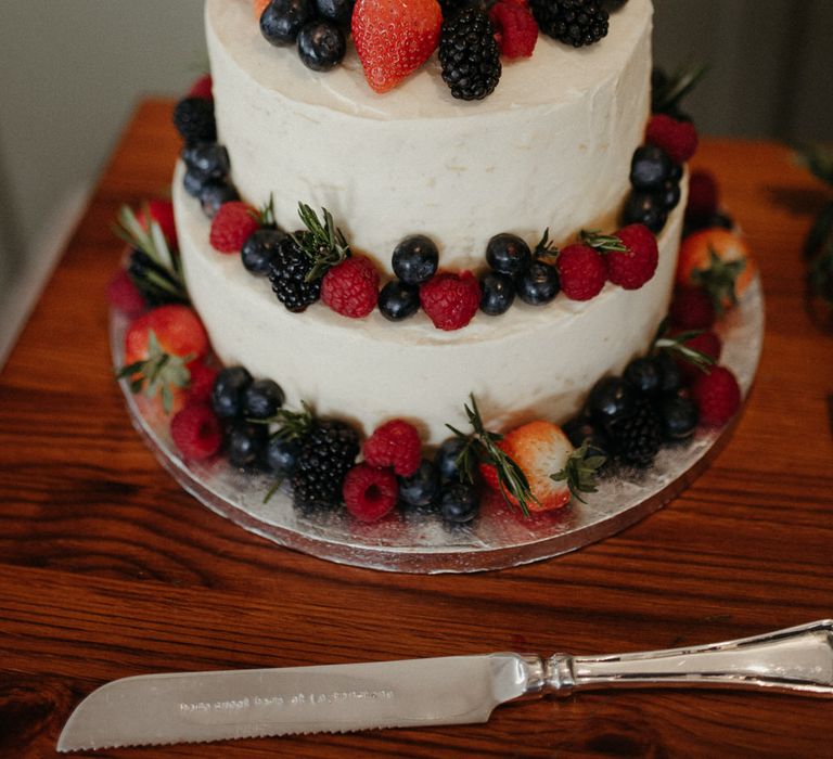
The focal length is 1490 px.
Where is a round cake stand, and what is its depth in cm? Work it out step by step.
Position in the image: (436, 534)
Edges: (187, 490), (707, 463)
Span in pixels = sqrt((707 - 187)^2 + (490 - 463)^2) = 521 px
Actual span: about 19.1 cm
Depth = focal length * actual span / span in pixels = 1490 * 19.1 / 521 = 54.6 cm
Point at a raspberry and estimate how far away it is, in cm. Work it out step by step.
Position in the image: (633, 257)
Edges: (624, 287), (643, 224)
Span in pixels = sqrt((643 - 624)^2 + (287 - 224)^2) = 66 px
Actual span: about 2.3 cm
Depth = focal length * actual span / span in pixels = 1490 * 2.3 / 66 = 51.9 cm
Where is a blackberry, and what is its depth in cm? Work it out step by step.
Position in the image: (470, 54)
Edges: (466, 8), (473, 99)
Span in pixels = sqrt((473 - 466)^2 + (99 - 8)^2) = 91 px
Actual span: about 3.0 cm
Depth = focal length * actual span / span in pixels = 1490 * 3.0 / 91 = 49.1 cm
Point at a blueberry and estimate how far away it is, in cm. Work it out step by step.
Position in the image: (230, 391)
Edges: (221, 417), (238, 367)
Span in pixels = sqrt((238 - 221)^2 + (417 - 367)^2) = 53 px
Actual span: about 2.0 cm
Depth = focal length * actual span / span in pixels = 1490 * 2.0 / 53 = 56.2 cm
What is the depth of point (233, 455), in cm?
56.2
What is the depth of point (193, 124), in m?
0.566
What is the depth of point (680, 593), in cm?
53.2
